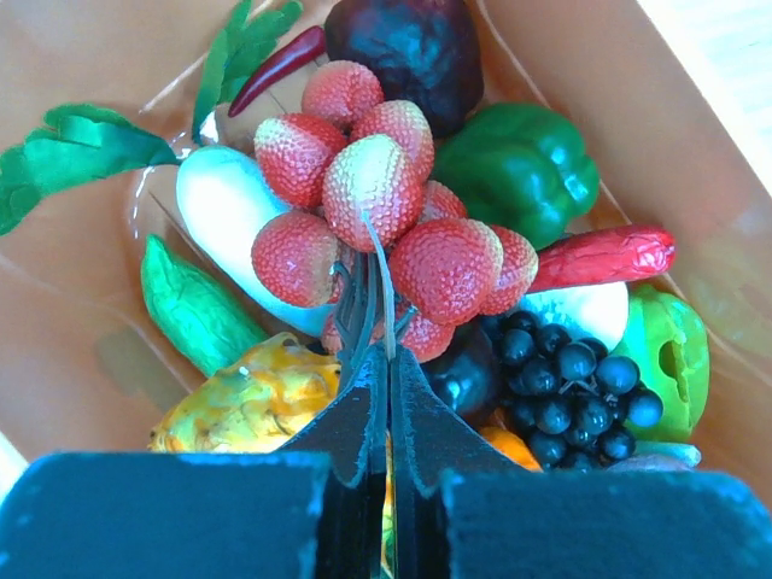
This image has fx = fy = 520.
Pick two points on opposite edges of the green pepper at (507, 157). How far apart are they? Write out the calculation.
Physical span ≈ 6.9 cm
Opposite edges: (471, 119), (569, 220)
Span in pixels = √((569 − 471)² + (220 − 119)²) = 141 px
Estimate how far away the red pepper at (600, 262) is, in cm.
23.9
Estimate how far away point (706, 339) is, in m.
0.277
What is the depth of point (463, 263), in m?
0.163
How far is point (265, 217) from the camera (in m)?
0.261
